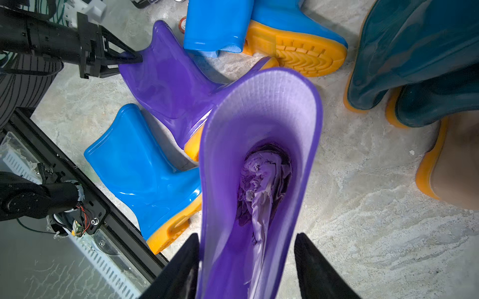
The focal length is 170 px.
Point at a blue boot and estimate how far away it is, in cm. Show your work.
Pixel: (285, 35)
Endpoints: (251, 17), (346, 53)
Size in pixels = sqrt((346 - 251)**2 + (53 - 17)**2) = 102 px
True size ~ 17.5 cm
Depth = focal length * true size / size in pixels = 170 * 17.5 / 102 = 29.2 cm
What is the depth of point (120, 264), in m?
0.380
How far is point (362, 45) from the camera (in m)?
0.290
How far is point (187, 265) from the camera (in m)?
0.076
